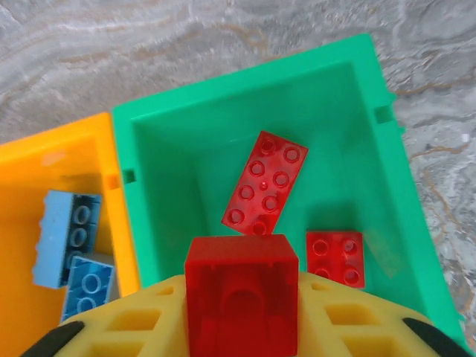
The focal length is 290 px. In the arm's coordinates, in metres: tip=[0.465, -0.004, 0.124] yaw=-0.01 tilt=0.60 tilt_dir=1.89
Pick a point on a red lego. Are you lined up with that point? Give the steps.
Red lego: at (273, 166)
Going straight down, the gripper lands at: (242, 288)
Error right in the picture ≈ 0.003 m
Error up in the picture ≈ 0.052 m
Picture right, in the arm's axes = (cos(yaw), sin(yaw)) = (cos(-0.01), sin(-0.01)) = (1.000, -0.010)
Picture up, in the arm's axes = (-sin(yaw), cos(yaw)) = (0.010, 1.000)
Move = error right × picture right + error up × picture up = 0.003 × (1.000, -0.010) + 0.052 × (0.010, 1.000) = (0.004, 0.052) m
New position = tip + move = (0.465, -0.004) + (0.004, 0.052) = (0.469, 0.048) m
Length of the move = √(0.004² + 0.052²) = 0.052 m
Lined up (within 0.02 m)? 0.052 ≥ 0.02, so no
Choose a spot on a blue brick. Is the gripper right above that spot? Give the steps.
Blue brick: at (70, 221)
Going straight down, the gripper lands at: (242, 288)
Error right in the picture ≈ -0.132 m
Error up in the picture ≈ 0.021 m
Picture right, in the arm's axes = (cos(yaw), sin(yaw)) = (cos(-0.01), sin(-0.01)) = (1.000, -0.010)
Picture up, in the arm's axes = (-sin(yaw), cos(yaw)) = (0.010, 1.000)
Move = error right × picture right + error up × picture up = -0.132 × (1.000, -0.010) + 0.021 × (0.010, 1.000) = (-0.132, 0.022) m
New position = tip + move = (0.465, -0.004) + (-0.132, 0.022) = (0.333, 0.018) m
Length of the move = √((-0.132)² + 0.022²) = 0.134 m
Lined up (within 0.02 m)? 0.134 ≥ 0.02, so no
